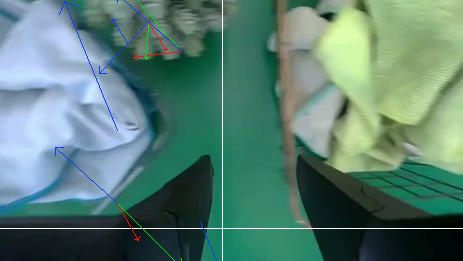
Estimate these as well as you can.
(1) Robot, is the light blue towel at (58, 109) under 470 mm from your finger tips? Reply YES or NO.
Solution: YES
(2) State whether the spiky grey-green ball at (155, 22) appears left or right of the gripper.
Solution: left
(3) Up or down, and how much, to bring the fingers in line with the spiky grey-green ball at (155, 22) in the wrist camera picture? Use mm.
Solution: up: 72
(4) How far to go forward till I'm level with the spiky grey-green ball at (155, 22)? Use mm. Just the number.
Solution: 112
